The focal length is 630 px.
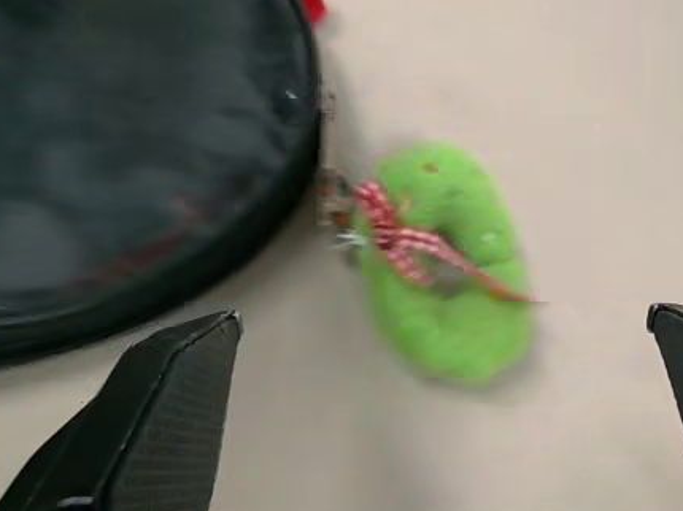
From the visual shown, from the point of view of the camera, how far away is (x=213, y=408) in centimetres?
9.1

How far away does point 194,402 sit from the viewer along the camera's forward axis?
82mm

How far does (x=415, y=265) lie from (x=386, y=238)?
12 millimetres

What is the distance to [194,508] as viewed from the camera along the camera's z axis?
81 mm

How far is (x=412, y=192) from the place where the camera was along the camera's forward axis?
7.86 inches

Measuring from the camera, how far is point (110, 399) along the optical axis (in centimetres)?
7.1

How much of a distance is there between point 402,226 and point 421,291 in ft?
0.068

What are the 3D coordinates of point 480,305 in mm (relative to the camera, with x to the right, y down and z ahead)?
(43, 15, 191)

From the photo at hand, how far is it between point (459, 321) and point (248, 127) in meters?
0.086

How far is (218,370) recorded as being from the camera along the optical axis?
9.3 cm

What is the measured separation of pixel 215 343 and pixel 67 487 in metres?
0.035

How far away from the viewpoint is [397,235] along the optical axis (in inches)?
7.41

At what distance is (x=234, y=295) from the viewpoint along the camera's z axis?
18.3 cm

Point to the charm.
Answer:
(445, 276)

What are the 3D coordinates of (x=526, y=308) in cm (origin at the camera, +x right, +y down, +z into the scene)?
(6.0, 1.7, 19.8)

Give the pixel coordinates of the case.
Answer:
[56,100]
